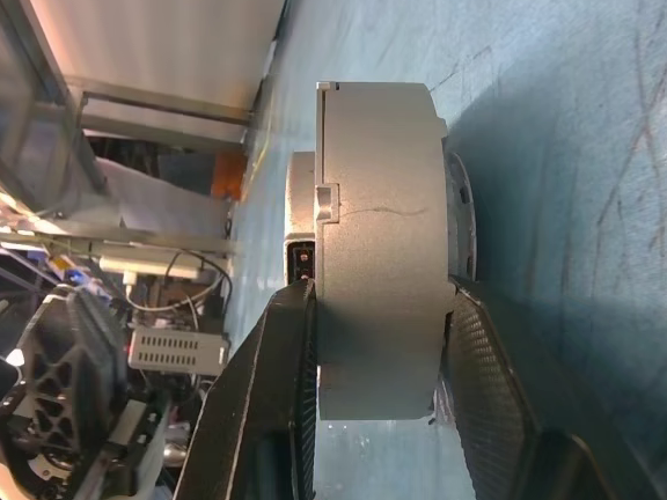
Q: Estimate, in the real 3D scene, the distance from the spot at x=481, y=28 to the spot at x=205, y=44. Report lengths in cm. Just the number.
A: 80.6
Q: the spot at x=536, y=346 vs the spot at x=205, y=44, which is further away
A: spot at x=205, y=44
Q: How far does the camera sit from the spot at x=481, y=28? Report lengths in cm. Just the number.
A: 14.9
Q: Depth to the spot at x=412, y=197, please. Report lengths in cm. Just the number.
A: 8.7
Q: Distance of the spot at x=471, y=251 from the lens? Report lengths in cm. Just the number.
A: 10.0
